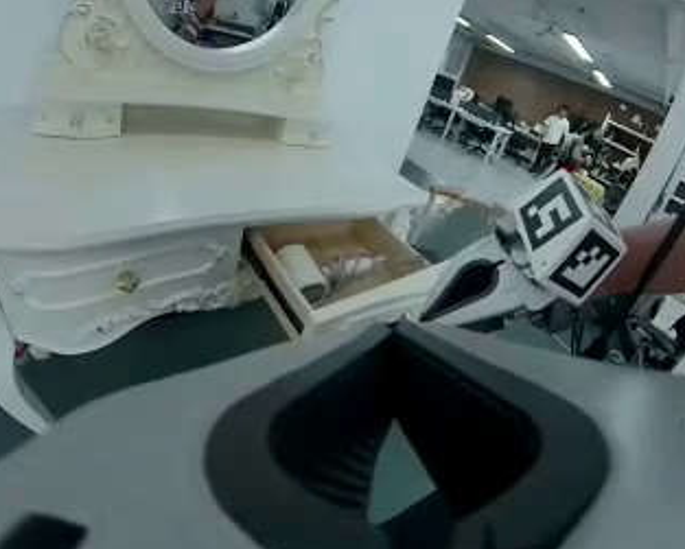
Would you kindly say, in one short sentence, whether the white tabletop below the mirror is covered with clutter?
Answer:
No, the white tabletop looks bare.
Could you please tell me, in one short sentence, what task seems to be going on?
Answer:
A gripper seems to be opening or closing a drawer of a white dressing table.
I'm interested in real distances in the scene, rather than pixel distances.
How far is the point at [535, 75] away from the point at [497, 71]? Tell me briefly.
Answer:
0.67 meters
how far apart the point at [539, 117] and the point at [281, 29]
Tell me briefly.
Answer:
I get 5.48 meters.
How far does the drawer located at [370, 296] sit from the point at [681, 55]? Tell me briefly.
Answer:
The distance is about 4.82 meters.
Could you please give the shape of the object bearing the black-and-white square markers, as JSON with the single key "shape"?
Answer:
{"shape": "cube"}
